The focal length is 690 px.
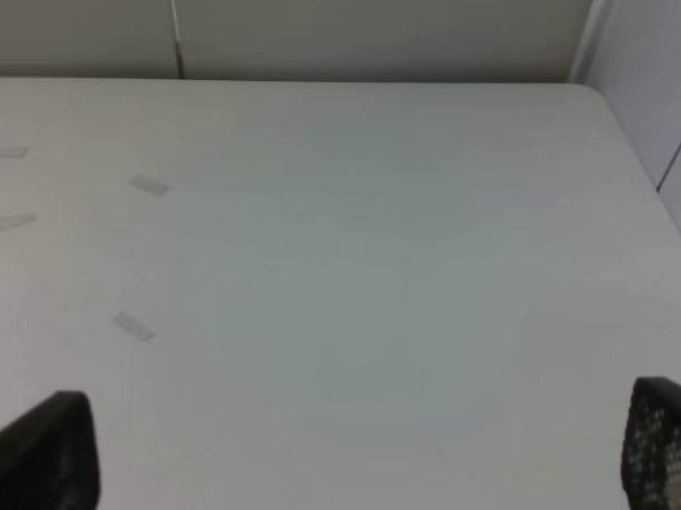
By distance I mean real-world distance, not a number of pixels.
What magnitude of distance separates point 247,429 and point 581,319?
0.245 m

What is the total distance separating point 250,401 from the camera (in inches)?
16.84

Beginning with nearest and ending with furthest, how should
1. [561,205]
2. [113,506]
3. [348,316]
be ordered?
[113,506], [348,316], [561,205]

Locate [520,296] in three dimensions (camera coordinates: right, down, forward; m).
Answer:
(0.130, 0.030, 0.501)

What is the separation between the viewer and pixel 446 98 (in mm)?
677

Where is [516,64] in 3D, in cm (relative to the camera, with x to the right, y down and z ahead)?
(18.2, -19.6, 71.6)

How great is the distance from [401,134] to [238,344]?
0.273 metres

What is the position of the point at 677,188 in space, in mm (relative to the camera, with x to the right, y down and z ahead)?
(277, -54, 573)

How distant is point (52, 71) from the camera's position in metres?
0.674

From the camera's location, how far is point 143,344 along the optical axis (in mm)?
453

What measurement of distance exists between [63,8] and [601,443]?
22.28 inches

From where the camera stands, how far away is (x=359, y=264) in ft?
1.687

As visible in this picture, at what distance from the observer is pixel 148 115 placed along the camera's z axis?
2.064 ft

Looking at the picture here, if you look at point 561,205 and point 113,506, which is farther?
point 561,205

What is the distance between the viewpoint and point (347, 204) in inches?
22.06

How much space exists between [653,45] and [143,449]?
0.525m

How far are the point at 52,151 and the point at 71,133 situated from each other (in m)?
0.028

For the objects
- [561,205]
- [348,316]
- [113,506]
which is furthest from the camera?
[561,205]

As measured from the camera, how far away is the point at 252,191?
564mm

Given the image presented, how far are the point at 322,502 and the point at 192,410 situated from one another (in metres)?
0.098

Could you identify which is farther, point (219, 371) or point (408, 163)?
point (408, 163)

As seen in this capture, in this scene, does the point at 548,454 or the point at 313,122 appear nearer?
the point at 548,454

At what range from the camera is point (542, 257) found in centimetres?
53.0
